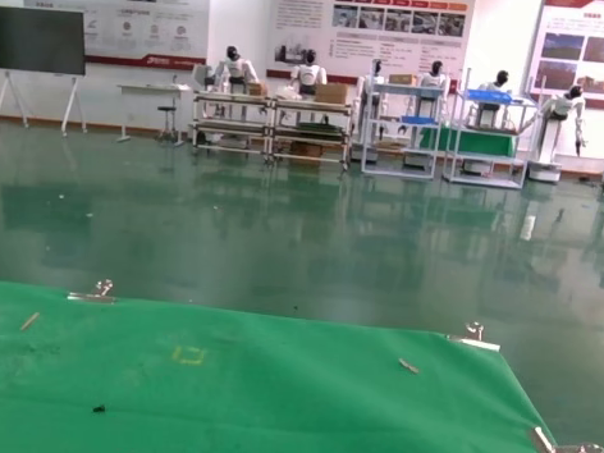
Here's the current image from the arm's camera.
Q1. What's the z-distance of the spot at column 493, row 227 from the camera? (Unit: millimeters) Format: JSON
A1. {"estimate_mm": 3626}

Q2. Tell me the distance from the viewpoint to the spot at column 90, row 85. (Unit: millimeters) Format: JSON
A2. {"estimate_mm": 5671}

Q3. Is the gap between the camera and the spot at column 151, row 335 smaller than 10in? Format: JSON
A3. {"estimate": false}

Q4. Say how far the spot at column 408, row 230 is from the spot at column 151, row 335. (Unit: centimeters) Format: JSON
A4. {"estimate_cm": 294.1}

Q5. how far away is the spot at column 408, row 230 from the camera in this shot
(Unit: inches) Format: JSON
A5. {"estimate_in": 136.3}

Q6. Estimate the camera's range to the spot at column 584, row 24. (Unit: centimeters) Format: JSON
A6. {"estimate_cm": 475.6}

